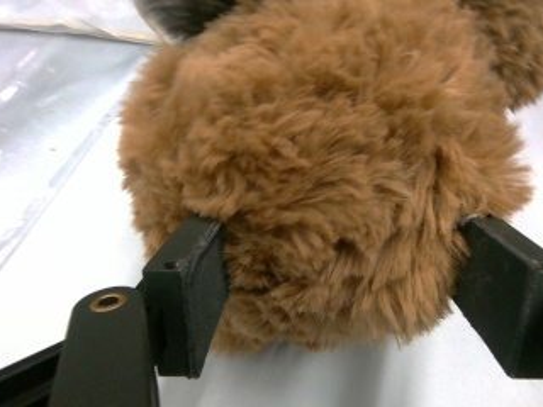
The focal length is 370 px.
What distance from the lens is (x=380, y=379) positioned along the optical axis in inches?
5.91

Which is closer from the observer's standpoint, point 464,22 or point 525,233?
point 464,22

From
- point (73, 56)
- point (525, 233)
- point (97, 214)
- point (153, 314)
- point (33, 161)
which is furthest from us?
point (73, 56)

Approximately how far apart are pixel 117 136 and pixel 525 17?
22.9 cm

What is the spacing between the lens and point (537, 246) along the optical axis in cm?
7.2

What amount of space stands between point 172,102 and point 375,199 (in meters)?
0.053

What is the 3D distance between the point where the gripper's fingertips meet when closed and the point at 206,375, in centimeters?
9.5

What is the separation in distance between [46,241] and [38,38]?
0.208 meters

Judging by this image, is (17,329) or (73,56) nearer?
(17,329)

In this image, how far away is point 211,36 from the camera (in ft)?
0.306

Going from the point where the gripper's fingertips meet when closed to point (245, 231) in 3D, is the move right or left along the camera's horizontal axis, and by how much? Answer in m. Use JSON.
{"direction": "left", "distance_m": 0.026}

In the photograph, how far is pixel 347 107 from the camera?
0.257ft

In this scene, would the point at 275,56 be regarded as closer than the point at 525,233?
Yes

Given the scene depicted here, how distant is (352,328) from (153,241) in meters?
0.057

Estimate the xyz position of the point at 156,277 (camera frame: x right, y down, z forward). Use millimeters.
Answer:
(-21, 13, 69)

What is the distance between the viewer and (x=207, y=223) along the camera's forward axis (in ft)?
0.281

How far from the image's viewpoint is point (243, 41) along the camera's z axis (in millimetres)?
88

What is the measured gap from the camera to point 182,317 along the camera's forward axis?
7.0cm

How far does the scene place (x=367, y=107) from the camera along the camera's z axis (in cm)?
7.8

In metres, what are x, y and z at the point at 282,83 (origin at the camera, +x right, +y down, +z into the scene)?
(0.003, -0.026, 0.081)

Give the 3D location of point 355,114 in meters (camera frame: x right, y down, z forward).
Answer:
(0.018, -0.019, 0.078)

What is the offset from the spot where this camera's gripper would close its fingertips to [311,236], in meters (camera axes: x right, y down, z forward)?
(-0.011, 0.000, -0.032)

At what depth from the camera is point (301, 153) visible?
7.9cm

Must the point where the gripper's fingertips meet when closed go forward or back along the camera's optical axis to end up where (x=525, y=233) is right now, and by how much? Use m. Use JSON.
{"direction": "forward", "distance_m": 0.065}

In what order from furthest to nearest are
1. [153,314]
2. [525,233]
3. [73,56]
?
[73,56] → [525,233] → [153,314]

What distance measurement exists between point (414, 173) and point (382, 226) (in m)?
0.014

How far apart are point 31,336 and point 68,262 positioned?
0.038 metres
